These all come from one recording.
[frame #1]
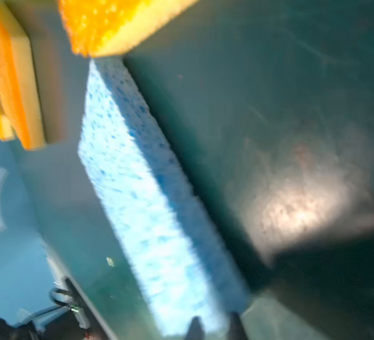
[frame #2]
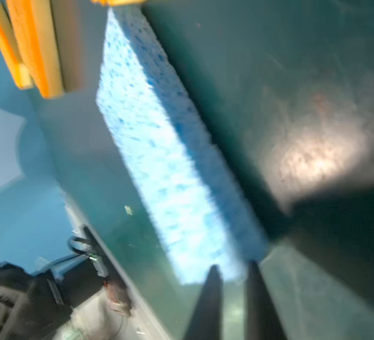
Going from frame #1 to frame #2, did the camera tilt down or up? down
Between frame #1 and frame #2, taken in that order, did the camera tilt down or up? down
